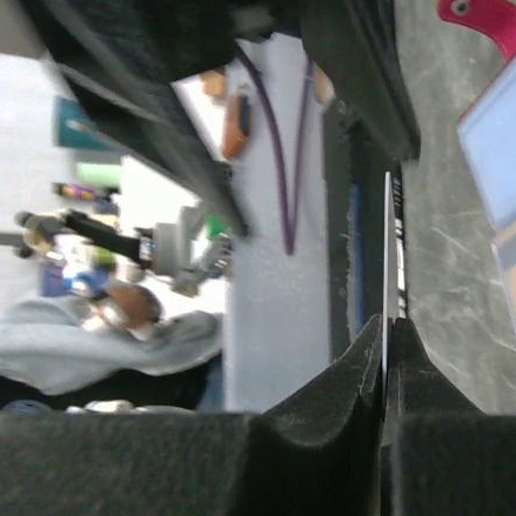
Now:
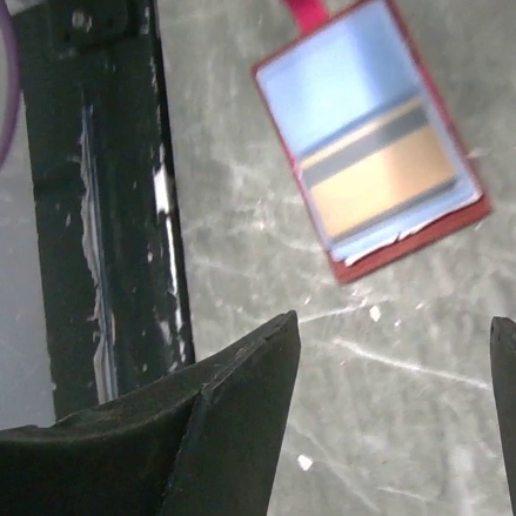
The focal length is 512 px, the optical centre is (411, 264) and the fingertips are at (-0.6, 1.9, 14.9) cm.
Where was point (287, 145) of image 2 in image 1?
[487, 211]
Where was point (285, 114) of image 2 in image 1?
[484, 172]
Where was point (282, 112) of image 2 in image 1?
[482, 169]
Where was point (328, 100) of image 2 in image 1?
out of view
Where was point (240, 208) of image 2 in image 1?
[453, 289]
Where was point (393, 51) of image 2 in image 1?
out of view
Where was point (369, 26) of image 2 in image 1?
out of view
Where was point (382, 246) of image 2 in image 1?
out of view
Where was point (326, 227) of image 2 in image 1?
out of view
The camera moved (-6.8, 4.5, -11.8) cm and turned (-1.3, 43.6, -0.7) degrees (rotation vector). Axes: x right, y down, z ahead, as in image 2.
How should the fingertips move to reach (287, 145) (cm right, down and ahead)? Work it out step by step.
Match in image 1: (487, 211)
Lens distortion: small
Corrected for the turn = (487, 211) rotated by (1.3, -43.6, 0.7) degrees = (51, 184)
Parallax in x = 51 − 287 = -236 px
Pixels from centre = 51 − 411 = -360 px
Depth = (focal length × move right − pixels from centre × move ahead) ÷ parallax = (512 × (-6.8) − (-360) × (-11.8)) ÷ (-236) = (-3481.6 − 4248) ÷ (-236) = -7729.6 ÷ (-236) = 32.8 cm
Right of the camera = (x − centre x) × depth ÷ focal length = (287 − 411) × 32.8 ÷ 512 = -7.9 cm
Down from the camera = (y − centre y) × depth ÷ focal length = (145 − 264) × 32.8 ÷ 512 = -7.6 cm
From the fingertips = (right, down, depth) − fingertips = (-7.9, -7.6, 32.8) − (-0.6, 1.9, 14.9) = (-7.3, -9.5, 17.9) cm
Would the fingertips close on that exact spot? no
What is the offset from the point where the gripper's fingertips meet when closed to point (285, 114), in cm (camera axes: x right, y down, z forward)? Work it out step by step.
Match in image 1: (484, 172)
Lens distortion: small
Corrected for the turn = (484, 172) rotated by (1.3, -43.6, 0.7) degrees = (47, 136)
Parallax in x = 47 − 285 = -238 px
Pixels from centre = 47 − 411 = -364 px
Depth = (focal length × move right − pixels from centre × move ahead) ÷ parallax = (512 × (-6.8) − (-364) × (-11.8)) ÷ (-238) = (-3481.6 − 4295.2) ÷ (-238) = -7776.8 ÷ (-238) = 32.7 cm
Right of the camera = (x − centre x) × depth ÷ focal length = (285 − 411) × 32.7 ÷ 512 = -8.0 cm
Down from the camera = (y − centre y) × depth ÷ focal length = (114 − 264) × 32.7 ÷ 512 = -9.6 cm
From the fingertips = (right, down, depth) − fingertips = (-8.0, -9.6, 32.7) − (-0.6, 1.9, 14.9) = (-7.4, -11.5, 17.8) cm
Would the fingertips close on that exact spot? no
